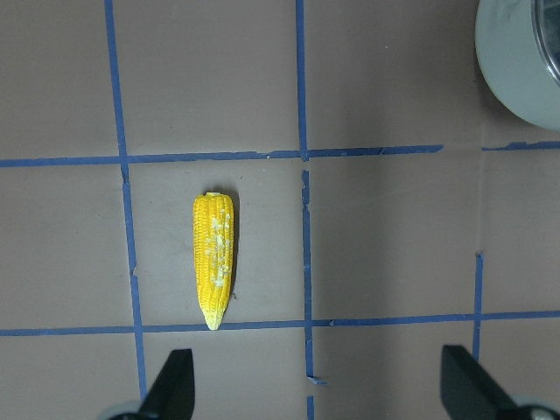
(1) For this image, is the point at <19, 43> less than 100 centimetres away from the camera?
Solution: Yes
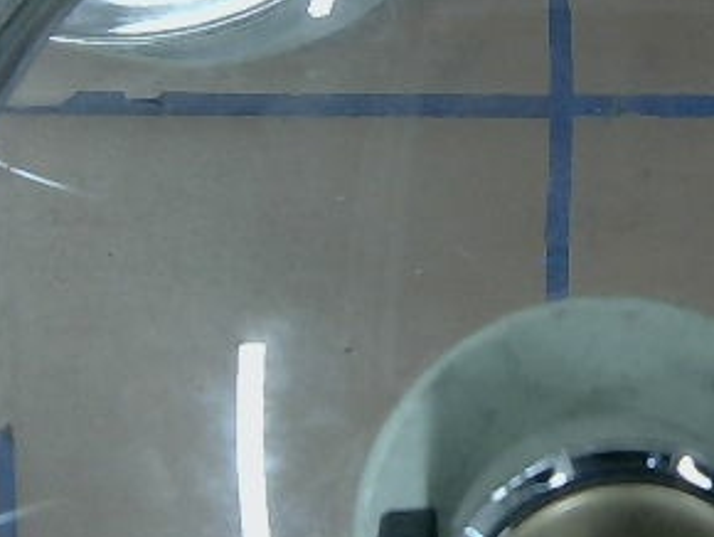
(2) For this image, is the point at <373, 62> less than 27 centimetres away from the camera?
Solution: No
